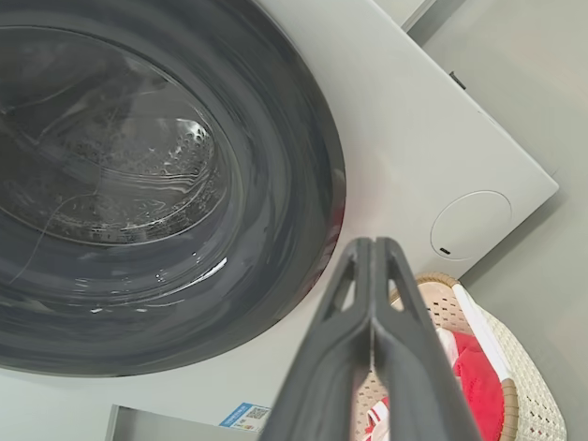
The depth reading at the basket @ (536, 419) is 36.1 cm.
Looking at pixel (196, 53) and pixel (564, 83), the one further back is pixel (564, 83).
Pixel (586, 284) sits 46.6 cm from the camera.
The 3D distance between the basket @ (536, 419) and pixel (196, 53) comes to 42.5 cm.
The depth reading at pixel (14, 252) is 55.2 cm.
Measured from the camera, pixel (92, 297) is 58.2 cm away.
